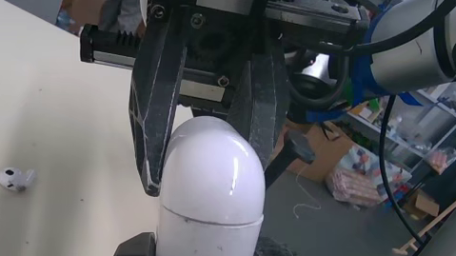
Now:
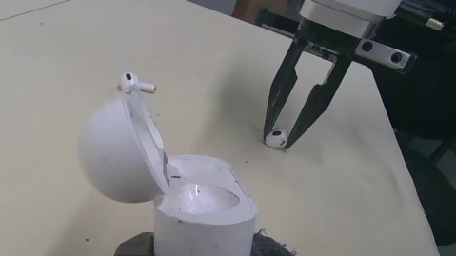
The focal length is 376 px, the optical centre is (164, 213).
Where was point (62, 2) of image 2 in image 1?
out of view
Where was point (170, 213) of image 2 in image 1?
moved
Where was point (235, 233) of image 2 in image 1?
moved
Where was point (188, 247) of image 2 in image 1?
moved
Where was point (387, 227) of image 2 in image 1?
hidden
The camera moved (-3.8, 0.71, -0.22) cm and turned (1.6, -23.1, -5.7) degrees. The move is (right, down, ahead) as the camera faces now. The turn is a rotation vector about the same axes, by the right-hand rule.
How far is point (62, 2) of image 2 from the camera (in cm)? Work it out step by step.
Same point in image 1: out of view, so can't triangulate
Depth by eye ≈ 44.0 cm
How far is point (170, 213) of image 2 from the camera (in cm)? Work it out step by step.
Same point in image 1: it moved, so can't triangulate
Depth by eye ≈ 7.2 cm
